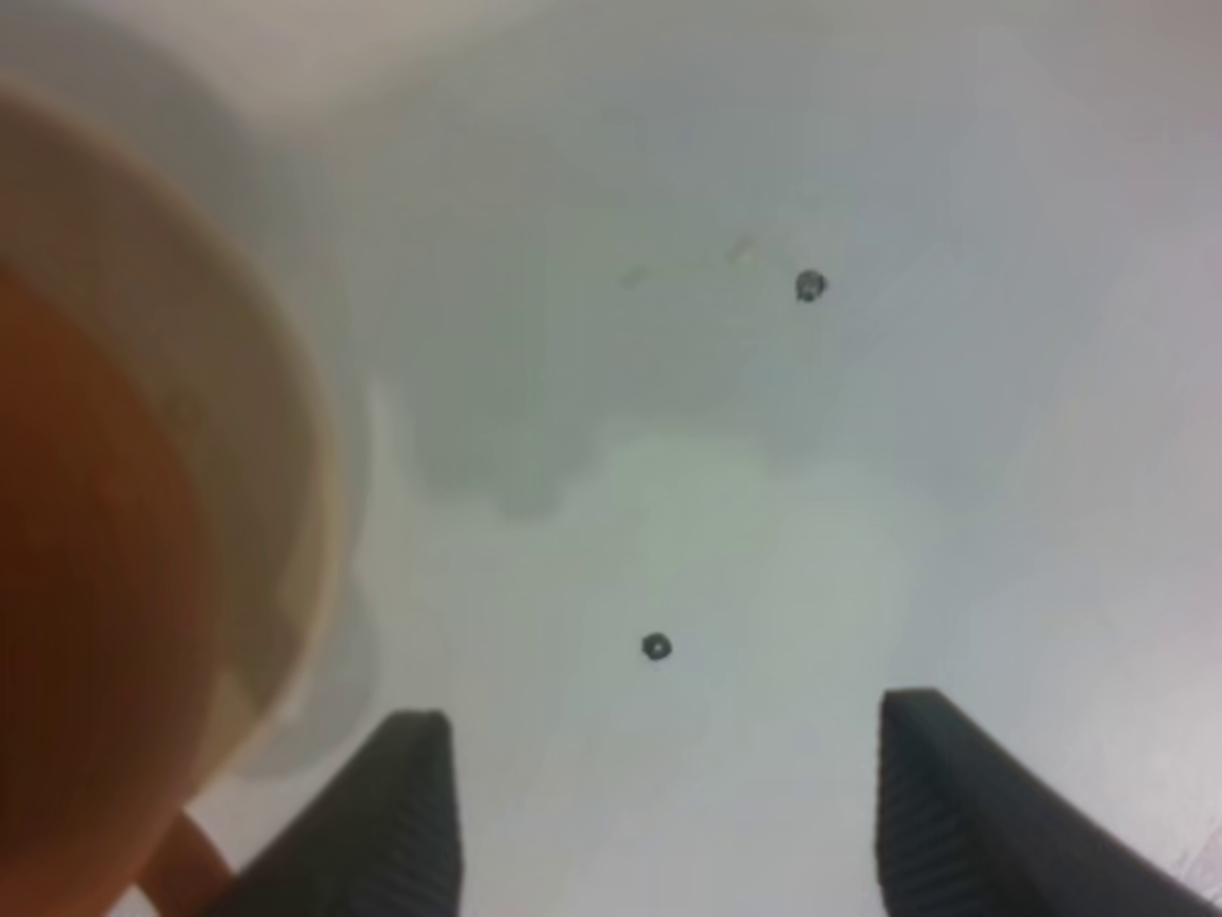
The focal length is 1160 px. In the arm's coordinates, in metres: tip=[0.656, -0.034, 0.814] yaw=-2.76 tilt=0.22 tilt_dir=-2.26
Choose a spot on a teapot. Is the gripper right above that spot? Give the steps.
Teapot: at (77, 631)
Where the gripper would land: (549, 561)
Gap right in the picture ~ -0.063 m
Gap up in the picture ~ -0.004 m
Picture right, in the arm's axes = (cos(yaw), sin(yaw)) = (cos(-2.76), sin(-2.76)) = (-0.928, -0.372)
Picture up, in the arm's axes = (-sin(yaw), cos(yaw)) = (0.372, -0.928)
Move = gap right * picture right + gap up * picture up = -0.063 * (-0.928, -0.372) + (-0.004) * (0.372, -0.928) = (0.057, 0.027) m
Goal = tip + move = (0.656, -0.034) + (0.057, 0.027) = (0.713, -0.007) m
Length of the move = sqrt(0.057**2 + 0.027**2) = 0.063 m
Lined up (within 0.02 m)? 0.063 >= 0.02, so no
